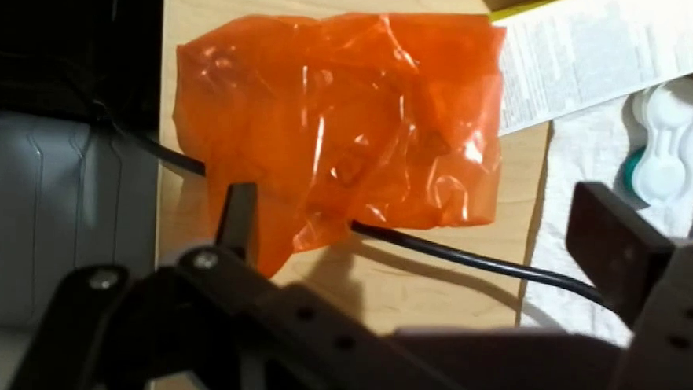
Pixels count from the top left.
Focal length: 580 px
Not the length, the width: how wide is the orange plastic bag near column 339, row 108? 9.5cm.
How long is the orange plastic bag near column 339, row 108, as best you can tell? 14.5cm.
